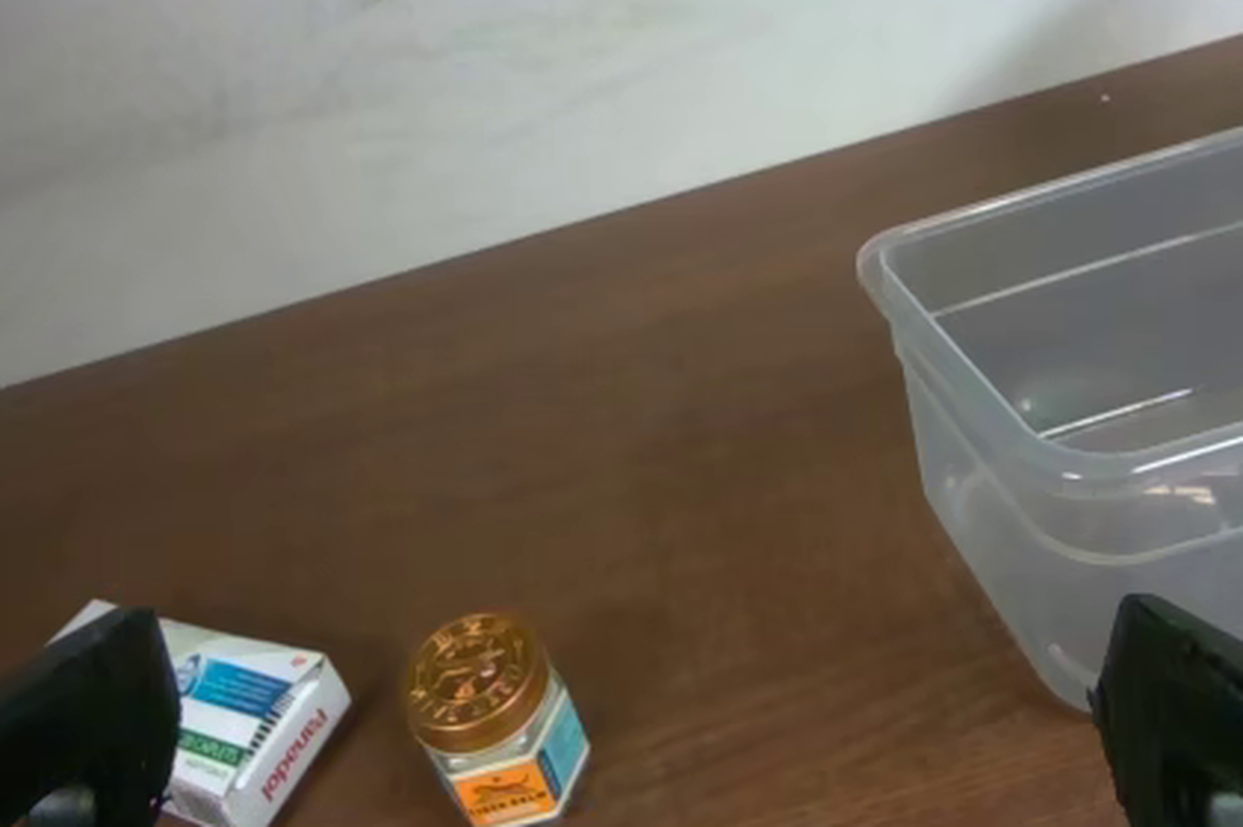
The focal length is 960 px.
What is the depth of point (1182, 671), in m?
0.08
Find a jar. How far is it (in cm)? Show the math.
Position in the image: (497, 725)
Edges: (432, 759), (563, 685)
Apparent size = √((563 - 432)² + (759 - 685)²) = 150 px
Actual size ≈ 3.9 cm
Depth = focal length × actual size / apparent size = 960 × 3.9 / 150 = 25.0 cm
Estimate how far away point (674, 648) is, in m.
0.32
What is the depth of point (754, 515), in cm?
36.3
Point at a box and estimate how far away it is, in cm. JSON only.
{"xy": [261, 689], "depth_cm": 30.2}
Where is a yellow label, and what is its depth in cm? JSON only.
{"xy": [509, 795], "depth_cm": 26.2}
